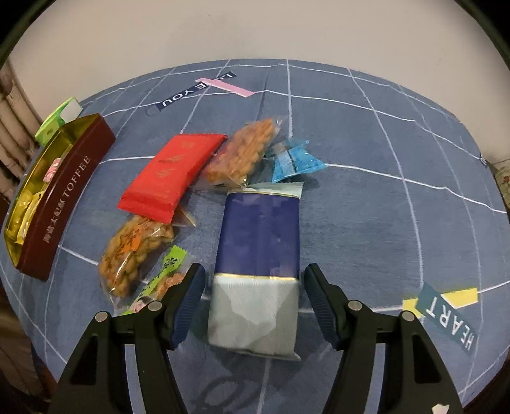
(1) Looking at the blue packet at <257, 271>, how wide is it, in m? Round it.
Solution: 0.05 meters
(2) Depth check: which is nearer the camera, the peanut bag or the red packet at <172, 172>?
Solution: the peanut bag
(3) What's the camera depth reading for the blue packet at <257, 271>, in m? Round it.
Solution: 0.12 meters
